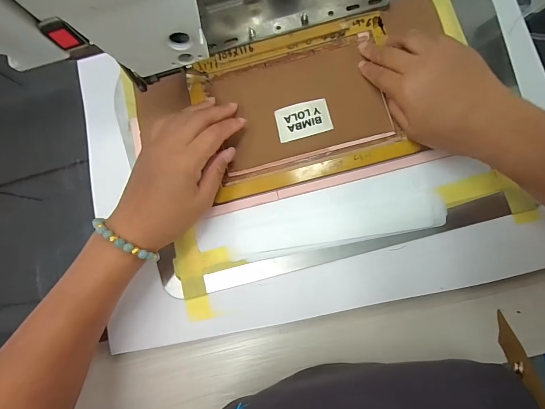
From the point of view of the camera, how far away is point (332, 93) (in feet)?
1.09

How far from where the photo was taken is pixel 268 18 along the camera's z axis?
34.8cm

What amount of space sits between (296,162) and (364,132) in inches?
3.10

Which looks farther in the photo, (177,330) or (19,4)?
(177,330)

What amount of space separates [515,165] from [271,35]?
277 millimetres

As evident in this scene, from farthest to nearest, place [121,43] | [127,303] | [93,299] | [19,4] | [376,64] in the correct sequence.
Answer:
[127,303] > [376,64] > [93,299] > [121,43] > [19,4]

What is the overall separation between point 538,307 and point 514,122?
19.3cm

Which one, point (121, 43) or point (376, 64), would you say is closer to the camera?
point (121, 43)

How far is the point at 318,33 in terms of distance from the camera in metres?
0.34

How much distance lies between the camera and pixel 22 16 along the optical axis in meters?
0.21

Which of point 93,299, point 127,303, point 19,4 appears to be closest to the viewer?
point 19,4

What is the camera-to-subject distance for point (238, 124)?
1.011 feet

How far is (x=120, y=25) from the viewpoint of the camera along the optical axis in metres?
0.23

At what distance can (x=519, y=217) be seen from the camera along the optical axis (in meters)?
0.28

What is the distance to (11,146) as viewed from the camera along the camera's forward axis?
0.53m

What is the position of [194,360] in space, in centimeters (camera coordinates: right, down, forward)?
(-8.0, 16.3, 33.1)

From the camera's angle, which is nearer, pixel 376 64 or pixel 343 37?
pixel 376 64

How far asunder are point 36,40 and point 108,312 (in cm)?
22.0

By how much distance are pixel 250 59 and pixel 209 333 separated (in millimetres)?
300

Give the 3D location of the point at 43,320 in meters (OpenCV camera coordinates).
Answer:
(-0.177, 0.090, 0.258)

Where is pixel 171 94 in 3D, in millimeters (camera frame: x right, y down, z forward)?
(-114, -127, 363)

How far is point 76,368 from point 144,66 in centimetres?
26.8

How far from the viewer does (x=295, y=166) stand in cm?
32.4
